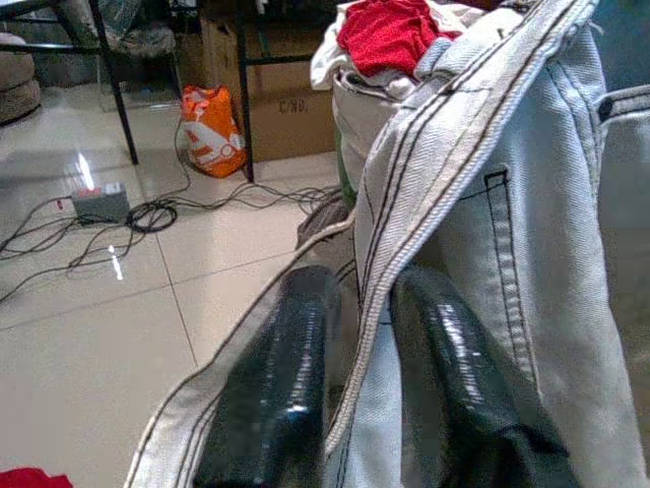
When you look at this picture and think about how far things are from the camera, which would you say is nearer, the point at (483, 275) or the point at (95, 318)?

The point at (483, 275).

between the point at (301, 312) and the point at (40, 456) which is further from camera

The point at (40, 456).

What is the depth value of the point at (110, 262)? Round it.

Approximately 119 cm.

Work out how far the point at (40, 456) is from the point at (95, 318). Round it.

Approximately 33 cm.

